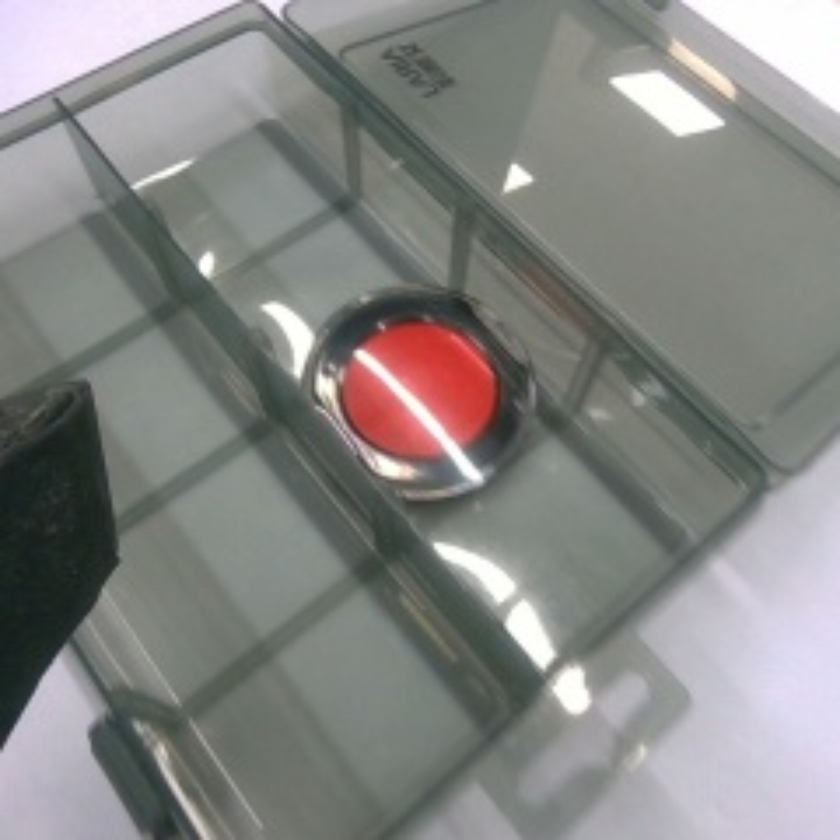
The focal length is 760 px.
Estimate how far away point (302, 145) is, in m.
0.252
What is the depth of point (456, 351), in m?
0.207
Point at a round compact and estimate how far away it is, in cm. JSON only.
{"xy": [421, 383], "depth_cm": 20.2}
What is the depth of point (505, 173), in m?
0.245
